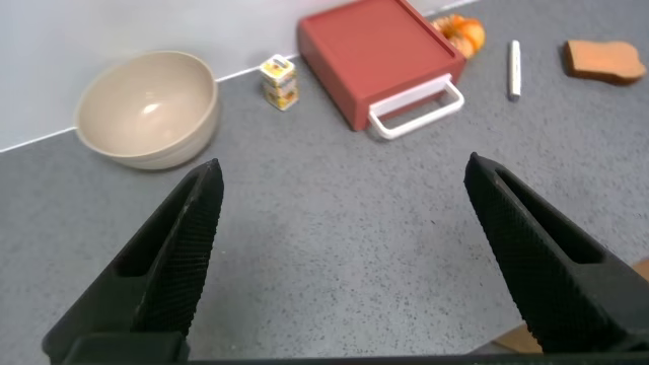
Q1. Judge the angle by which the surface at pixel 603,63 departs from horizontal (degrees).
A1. 2

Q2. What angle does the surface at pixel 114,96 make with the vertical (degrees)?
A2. 30

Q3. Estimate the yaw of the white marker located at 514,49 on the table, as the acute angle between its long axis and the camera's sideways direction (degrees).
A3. 75

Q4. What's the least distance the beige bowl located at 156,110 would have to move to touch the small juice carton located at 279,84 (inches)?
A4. 2.8

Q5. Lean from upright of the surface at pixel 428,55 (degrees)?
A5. 88

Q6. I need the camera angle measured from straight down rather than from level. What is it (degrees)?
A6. 29

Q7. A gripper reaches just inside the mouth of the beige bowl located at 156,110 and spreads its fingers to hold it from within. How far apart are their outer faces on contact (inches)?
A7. 7.4

